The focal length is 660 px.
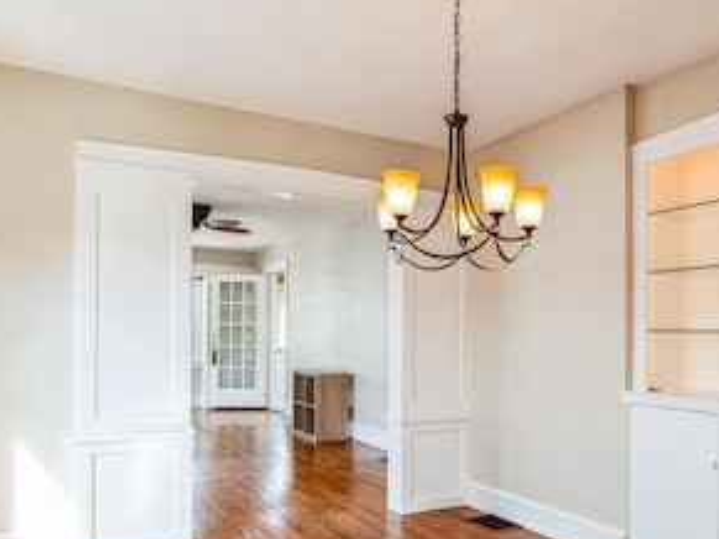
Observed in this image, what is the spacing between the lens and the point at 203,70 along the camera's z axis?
157 inches

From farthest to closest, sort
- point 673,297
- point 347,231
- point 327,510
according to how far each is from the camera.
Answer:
1. point 347,231
2. point 327,510
3. point 673,297

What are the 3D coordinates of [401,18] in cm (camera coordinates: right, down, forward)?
(22, -117, 328)

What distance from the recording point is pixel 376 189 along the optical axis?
4.95 meters

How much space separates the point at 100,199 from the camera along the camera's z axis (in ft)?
13.6

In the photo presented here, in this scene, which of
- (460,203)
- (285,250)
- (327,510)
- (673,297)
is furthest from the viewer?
(285,250)

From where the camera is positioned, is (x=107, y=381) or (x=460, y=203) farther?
(x=107, y=381)

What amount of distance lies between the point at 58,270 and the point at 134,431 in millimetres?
1047

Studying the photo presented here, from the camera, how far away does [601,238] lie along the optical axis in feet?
13.3

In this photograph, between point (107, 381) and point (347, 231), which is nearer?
point (107, 381)

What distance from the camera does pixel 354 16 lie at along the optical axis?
3.28 m

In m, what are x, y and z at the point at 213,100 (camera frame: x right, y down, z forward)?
(-0.90, -1.04, 4.45)

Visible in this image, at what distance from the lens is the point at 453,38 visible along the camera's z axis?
11.4ft

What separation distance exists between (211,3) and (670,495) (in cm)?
345

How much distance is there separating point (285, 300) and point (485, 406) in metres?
6.01

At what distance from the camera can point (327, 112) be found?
15.1 feet

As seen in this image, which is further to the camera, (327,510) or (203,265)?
(203,265)

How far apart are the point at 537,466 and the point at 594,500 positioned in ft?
1.79

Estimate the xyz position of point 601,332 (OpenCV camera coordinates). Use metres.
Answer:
(1.53, 0.41, 3.97)

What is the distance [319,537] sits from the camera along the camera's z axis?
4.25 m

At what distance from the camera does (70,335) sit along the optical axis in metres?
4.03

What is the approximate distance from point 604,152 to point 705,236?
80 centimetres

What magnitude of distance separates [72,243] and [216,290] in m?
7.27
